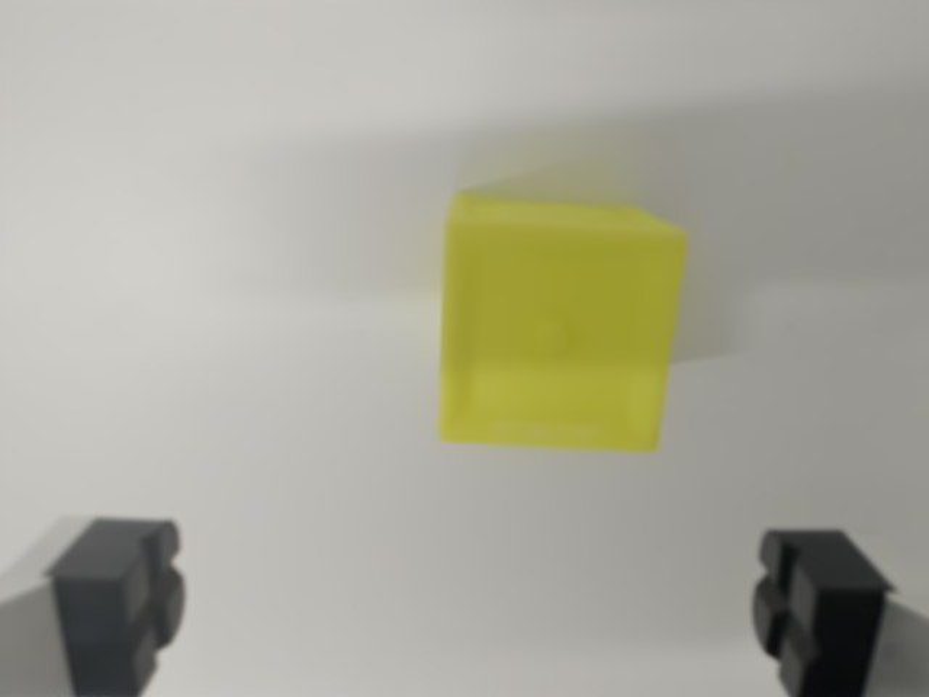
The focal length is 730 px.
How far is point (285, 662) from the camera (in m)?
0.261
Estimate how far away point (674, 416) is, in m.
0.234
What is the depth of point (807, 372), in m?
0.230
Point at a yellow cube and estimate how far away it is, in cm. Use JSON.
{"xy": [559, 312], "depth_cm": 17.1}
